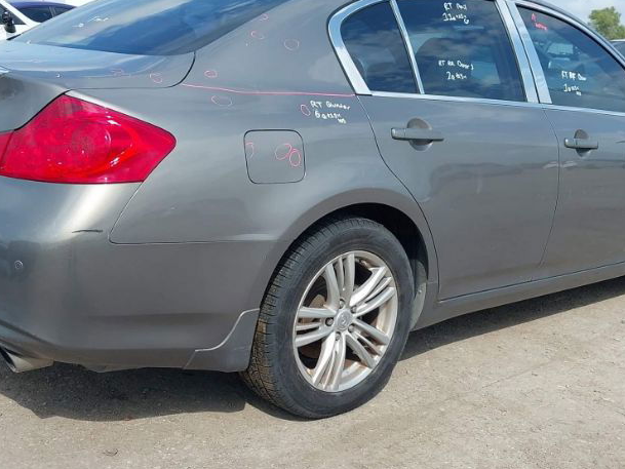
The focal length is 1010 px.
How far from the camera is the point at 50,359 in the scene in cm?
315

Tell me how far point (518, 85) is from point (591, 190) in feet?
2.08

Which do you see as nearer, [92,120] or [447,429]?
[92,120]

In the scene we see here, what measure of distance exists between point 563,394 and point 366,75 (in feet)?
4.98

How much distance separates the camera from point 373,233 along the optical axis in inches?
144

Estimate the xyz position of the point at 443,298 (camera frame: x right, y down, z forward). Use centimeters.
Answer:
(53, 26, 409)

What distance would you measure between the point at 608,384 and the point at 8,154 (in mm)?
2603

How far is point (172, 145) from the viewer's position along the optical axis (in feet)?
10.2

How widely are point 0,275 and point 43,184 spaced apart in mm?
310

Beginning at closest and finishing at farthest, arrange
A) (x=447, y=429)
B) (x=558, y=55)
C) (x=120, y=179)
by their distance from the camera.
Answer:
(x=120, y=179)
(x=447, y=429)
(x=558, y=55)

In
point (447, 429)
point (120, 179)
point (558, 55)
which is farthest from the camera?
point (558, 55)

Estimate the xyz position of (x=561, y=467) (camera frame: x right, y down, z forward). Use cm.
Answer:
(84, 79, 343)

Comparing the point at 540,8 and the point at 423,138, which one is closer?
the point at 423,138

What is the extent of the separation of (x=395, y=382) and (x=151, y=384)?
985 millimetres

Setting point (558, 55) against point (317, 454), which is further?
point (558, 55)

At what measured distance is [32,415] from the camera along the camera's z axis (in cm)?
355

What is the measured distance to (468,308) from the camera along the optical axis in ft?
13.9

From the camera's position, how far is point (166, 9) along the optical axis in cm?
394

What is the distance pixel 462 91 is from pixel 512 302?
102 cm

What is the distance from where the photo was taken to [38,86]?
310cm

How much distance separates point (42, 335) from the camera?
10.0 ft

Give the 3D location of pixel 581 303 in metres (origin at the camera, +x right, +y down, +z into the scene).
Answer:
(1.45, 0.37, 5.47)

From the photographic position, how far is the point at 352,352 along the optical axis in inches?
148
